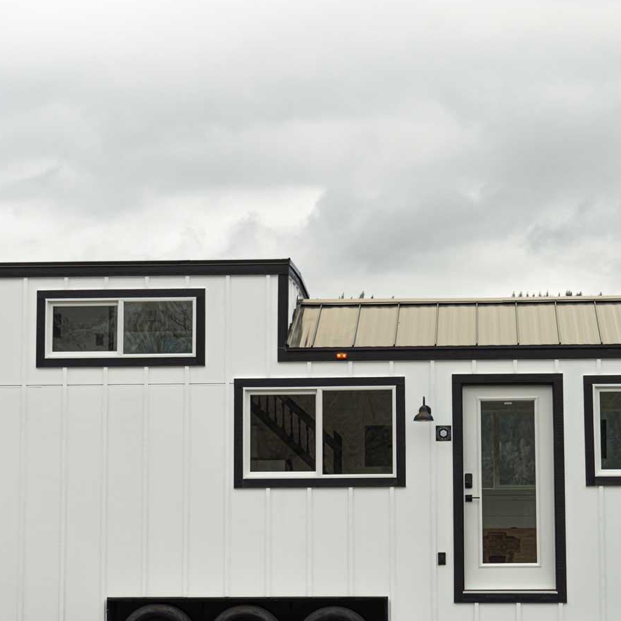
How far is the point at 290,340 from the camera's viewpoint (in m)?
13.6

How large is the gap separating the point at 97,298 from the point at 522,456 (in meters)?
4.60

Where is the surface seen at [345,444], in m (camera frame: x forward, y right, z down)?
(13.15, 0.35, 1.33)

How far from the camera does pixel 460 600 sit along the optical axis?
1275 centimetres

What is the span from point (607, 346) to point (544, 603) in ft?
8.51

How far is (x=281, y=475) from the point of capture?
517 inches

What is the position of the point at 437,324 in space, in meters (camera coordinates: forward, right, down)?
(13.65, 1.31, 0.15)

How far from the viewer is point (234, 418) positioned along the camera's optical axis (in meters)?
13.3

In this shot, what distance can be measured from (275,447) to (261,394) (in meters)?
0.57

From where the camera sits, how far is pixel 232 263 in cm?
1351

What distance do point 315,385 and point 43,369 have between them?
2.78 meters

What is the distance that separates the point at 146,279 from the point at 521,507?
4443 millimetres

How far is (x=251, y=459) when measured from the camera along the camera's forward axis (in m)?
13.2

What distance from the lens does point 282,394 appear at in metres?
13.4

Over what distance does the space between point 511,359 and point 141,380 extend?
12.3 feet

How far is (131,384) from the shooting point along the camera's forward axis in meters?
13.5

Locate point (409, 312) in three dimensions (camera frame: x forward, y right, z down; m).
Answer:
(13.93, 1.05, 0.02)

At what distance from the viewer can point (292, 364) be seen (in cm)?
1335
